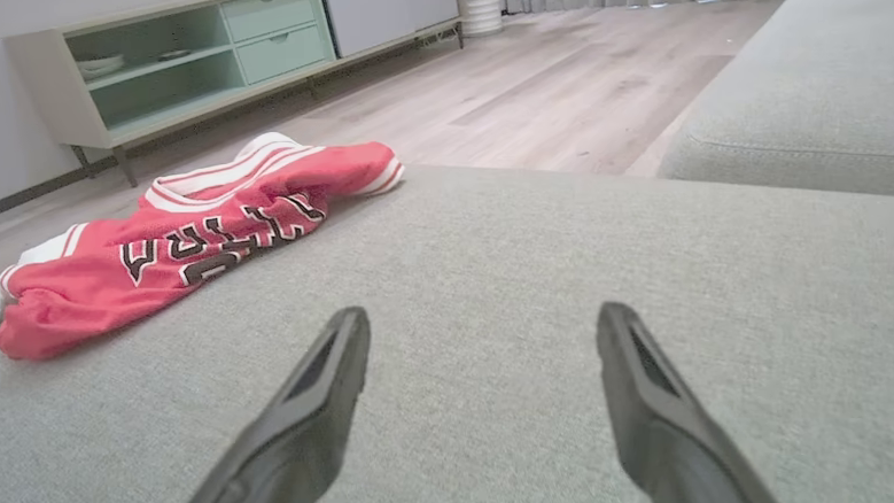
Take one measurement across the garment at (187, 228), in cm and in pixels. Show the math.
Actual size ≈ 27.0 cm
Edges: (0, 325), (350, 146)
Apparent size = √((350 - 0)² + (325 - 146)²) = 393 px
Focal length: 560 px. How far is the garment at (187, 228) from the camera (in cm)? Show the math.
Distance = focal length × actual size / apparent size = 560 × 27.0 / 393 = 38.5 cm
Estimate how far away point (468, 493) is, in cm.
20.3
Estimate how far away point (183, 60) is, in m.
2.007
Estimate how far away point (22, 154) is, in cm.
191.2
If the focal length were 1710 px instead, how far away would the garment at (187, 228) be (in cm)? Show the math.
Distance = focal length × actual size / apparent size = 1710 × 27.0 / 393 = 117.5 cm
